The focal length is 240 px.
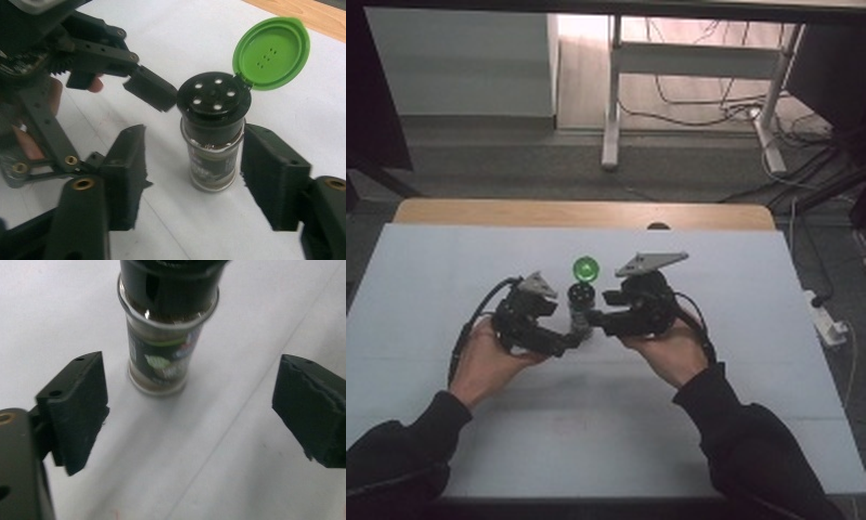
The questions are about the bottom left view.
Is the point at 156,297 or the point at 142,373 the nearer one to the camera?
the point at 156,297

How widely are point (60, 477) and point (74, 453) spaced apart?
8.1cm

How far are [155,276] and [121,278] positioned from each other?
22 mm

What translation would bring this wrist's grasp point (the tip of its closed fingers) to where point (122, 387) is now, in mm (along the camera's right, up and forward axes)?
(-40, -3, 51)

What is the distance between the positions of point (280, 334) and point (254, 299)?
0.130ft

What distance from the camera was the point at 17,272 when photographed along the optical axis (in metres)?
0.19

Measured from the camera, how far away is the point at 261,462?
0.15 meters

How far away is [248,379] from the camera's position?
17.1 cm

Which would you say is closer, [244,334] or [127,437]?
[127,437]

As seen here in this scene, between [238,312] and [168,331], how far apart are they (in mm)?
126

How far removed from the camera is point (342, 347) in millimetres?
194

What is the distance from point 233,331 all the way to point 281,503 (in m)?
0.13

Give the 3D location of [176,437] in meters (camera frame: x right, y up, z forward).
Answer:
(0.002, -0.030, 0.149)

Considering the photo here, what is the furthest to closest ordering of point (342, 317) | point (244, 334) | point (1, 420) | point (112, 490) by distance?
point (342, 317), point (244, 334), point (112, 490), point (1, 420)

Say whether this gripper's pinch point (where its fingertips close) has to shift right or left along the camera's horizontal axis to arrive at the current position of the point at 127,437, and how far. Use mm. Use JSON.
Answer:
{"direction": "left", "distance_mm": 34}

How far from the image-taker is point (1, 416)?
6.2 cm

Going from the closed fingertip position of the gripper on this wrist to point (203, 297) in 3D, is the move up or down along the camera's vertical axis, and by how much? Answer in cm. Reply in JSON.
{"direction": "up", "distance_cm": 2.8}

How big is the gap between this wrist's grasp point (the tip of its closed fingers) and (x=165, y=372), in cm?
2.2

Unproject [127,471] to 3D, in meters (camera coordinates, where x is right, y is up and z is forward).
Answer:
(-0.026, -0.048, 0.138)

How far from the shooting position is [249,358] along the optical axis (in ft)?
0.59

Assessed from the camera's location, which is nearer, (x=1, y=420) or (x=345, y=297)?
(x=1, y=420)

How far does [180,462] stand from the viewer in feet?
0.47

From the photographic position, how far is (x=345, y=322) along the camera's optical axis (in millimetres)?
207

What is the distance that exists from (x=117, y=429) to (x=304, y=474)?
0.12 metres

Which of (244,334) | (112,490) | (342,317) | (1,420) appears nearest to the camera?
(1,420)

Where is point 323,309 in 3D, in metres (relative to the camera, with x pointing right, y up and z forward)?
(0.137, 0.073, 0.210)

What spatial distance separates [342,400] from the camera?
6.9 centimetres
